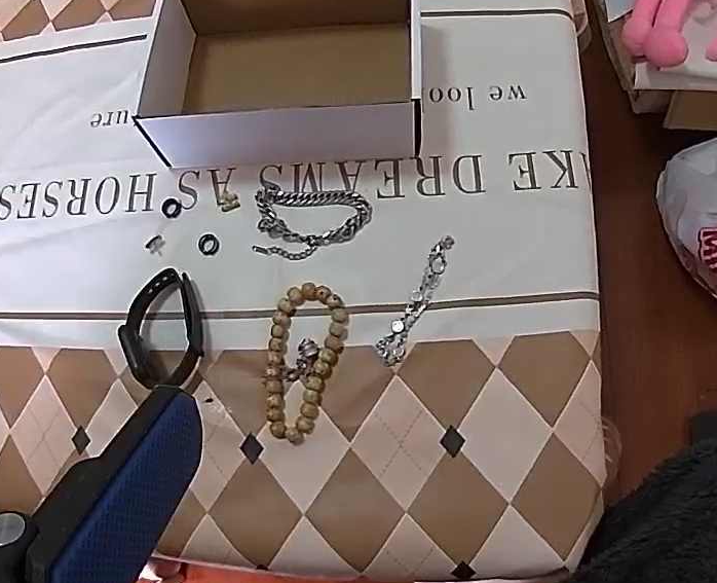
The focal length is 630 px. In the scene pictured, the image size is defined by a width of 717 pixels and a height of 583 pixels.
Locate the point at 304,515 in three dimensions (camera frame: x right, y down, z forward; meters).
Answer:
(-0.036, 0.135, 0.367)

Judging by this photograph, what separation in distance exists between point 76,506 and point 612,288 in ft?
2.808

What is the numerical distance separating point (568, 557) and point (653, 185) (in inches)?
27.44

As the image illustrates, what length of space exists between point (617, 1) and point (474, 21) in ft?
1.609

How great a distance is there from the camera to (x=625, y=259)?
84.9 centimetres

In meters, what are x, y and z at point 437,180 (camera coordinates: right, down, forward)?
(0.052, -0.074, 0.415)

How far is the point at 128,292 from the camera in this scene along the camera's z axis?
0.414 metres

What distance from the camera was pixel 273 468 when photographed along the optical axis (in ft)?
1.233

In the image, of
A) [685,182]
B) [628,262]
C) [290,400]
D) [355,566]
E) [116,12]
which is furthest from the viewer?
[628,262]

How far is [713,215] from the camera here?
0.701 m

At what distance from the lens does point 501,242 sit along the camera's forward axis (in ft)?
1.311

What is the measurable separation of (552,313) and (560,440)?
0.081 m

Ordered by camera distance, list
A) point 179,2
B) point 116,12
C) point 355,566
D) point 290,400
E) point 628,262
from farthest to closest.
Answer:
point 628,262 → point 116,12 → point 179,2 → point 290,400 → point 355,566

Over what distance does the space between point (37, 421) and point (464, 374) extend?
0.292 m

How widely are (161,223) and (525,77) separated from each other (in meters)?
0.280

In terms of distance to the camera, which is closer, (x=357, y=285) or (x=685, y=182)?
(x=357, y=285)

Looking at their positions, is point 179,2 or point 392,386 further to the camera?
point 179,2

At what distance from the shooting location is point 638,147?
2.924 feet

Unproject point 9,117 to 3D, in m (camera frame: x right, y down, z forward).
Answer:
(-0.301, -0.133, 0.464)

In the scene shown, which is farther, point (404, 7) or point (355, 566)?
point (404, 7)

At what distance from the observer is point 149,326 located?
1.332 feet

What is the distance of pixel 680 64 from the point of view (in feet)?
2.093

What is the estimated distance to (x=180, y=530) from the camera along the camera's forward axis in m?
0.370
